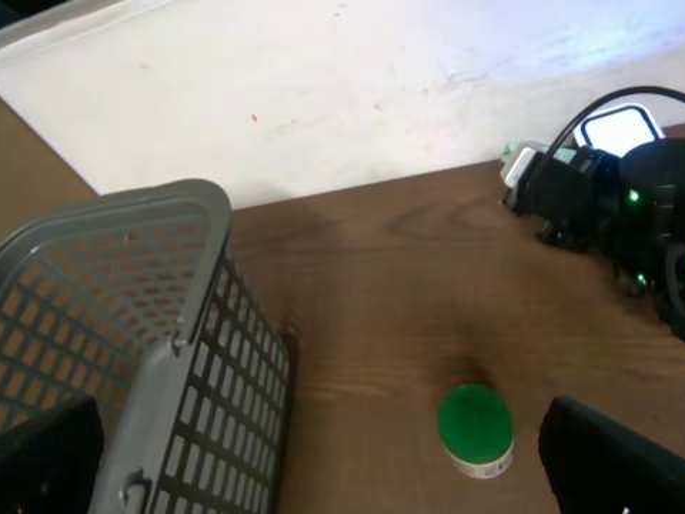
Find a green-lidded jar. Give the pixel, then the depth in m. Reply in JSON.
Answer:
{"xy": [474, 426], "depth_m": 0.417}

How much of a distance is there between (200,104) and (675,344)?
0.64 m

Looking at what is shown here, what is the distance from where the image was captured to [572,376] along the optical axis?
494mm

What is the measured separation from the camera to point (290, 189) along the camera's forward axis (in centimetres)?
77.3

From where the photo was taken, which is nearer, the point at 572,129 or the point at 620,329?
the point at 620,329

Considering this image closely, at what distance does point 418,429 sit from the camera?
50.8cm

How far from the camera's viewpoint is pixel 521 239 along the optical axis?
1.999 ft

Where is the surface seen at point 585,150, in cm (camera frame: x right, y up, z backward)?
(22.6, 9.9, -44.2)

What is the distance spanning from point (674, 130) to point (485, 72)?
268mm

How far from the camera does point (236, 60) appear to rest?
598 millimetres

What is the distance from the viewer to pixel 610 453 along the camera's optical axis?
0.07 metres

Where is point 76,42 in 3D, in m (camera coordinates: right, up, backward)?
(-0.351, 0.284, -0.588)

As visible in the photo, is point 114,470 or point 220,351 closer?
point 220,351

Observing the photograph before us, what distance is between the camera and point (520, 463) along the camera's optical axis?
461 millimetres

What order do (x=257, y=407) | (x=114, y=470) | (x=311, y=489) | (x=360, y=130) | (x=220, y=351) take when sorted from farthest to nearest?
(x=360, y=130), (x=114, y=470), (x=311, y=489), (x=257, y=407), (x=220, y=351)

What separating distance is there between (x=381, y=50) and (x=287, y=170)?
244mm

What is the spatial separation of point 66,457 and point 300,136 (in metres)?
0.64

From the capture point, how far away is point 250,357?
1.446ft
